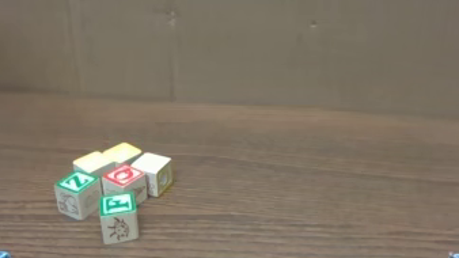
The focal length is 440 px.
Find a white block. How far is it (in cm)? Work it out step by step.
Position in the image: (78, 188)
Opposite edges: (69, 216), (83, 174)
Size in pixels = √((83 − 69)² + (216 − 174)²) = 44 px
Physical size ≈ 4.0 cm
Distance from the camera = focal length × physical size / size in pixels = 440 × 4.0 / 44 = 40.0 cm
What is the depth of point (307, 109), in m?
0.623
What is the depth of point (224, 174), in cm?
47.1
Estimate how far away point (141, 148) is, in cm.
52.1
